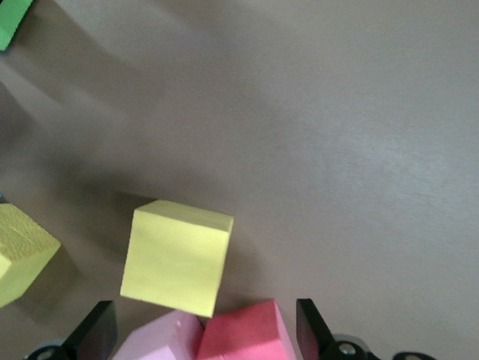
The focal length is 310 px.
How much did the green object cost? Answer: Can't tell from the photo.
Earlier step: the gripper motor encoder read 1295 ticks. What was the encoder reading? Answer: The encoder reading was 1295 ticks.
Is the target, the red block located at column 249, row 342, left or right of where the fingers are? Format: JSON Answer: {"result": "right"}
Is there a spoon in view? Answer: No, there is no spoon in view.
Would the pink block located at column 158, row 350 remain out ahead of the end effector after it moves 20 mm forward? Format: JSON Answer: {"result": true}
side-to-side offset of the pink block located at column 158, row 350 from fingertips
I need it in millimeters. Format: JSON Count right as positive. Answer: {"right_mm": -36}
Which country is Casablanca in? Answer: Casablanca is in Morocco.
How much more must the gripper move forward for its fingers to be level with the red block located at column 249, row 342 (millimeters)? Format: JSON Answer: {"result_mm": 40}
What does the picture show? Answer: Several colored blocks lie on a plain greyish surface, with black gripper parts at the bottom edge.
